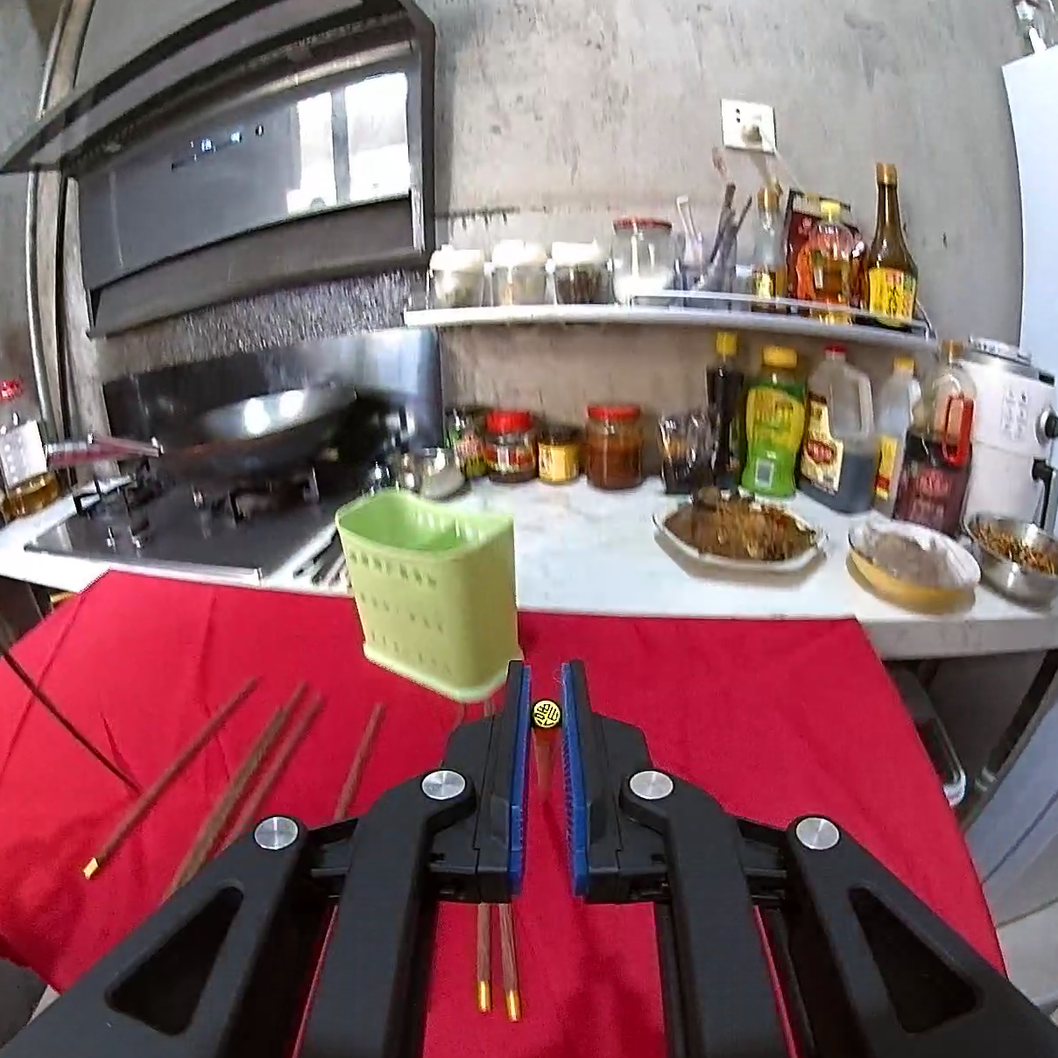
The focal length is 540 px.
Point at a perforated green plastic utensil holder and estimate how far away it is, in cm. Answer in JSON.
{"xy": [431, 569], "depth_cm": 38.4}
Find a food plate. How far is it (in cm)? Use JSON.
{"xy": [679, 546], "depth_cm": 62.2}
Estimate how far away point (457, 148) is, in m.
0.706
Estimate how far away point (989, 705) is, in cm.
68.1
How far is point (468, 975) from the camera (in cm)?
22.0
